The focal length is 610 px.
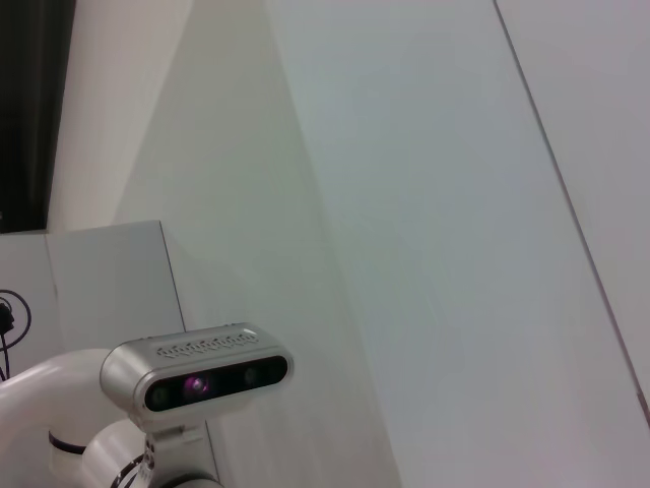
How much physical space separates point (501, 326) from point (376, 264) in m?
0.216

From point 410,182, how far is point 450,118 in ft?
0.326

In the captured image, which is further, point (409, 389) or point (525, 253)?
point (409, 389)

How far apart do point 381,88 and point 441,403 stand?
1.259 ft

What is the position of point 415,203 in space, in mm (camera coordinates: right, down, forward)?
(98, -49, 718)

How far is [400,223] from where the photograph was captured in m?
0.749

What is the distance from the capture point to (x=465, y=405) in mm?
697

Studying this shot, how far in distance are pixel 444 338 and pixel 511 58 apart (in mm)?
317

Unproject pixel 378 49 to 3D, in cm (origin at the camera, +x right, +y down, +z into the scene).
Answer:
(5.6, -23.7, 74.8)

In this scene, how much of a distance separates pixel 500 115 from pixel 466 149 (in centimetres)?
5.6

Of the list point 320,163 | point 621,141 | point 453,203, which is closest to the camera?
point 621,141

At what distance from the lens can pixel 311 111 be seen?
3.002 ft

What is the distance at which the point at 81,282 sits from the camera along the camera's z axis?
176.6cm

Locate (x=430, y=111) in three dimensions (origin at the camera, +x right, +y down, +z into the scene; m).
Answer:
(0.107, -0.147, 0.675)

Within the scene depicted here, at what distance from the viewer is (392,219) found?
2.501ft

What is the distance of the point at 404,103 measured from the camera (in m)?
0.713

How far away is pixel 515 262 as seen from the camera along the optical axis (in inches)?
23.51

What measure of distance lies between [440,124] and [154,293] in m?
1.331

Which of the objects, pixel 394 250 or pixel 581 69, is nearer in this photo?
pixel 581 69

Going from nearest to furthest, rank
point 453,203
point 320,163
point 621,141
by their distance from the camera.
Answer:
point 621,141
point 453,203
point 320,163

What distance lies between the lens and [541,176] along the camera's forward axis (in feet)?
1.817

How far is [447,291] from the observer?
0.696 meters

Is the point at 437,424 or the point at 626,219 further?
the point at 437,424
